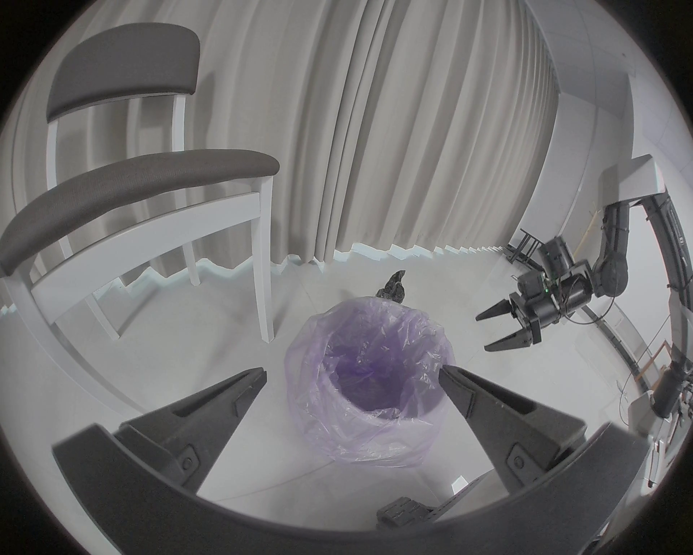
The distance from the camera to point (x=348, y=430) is 7.2 inches.
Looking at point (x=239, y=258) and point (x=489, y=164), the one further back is point (x=489, y=164).
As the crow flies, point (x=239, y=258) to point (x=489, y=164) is 67.6 inches.
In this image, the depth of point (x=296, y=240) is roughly 30.2 inches.
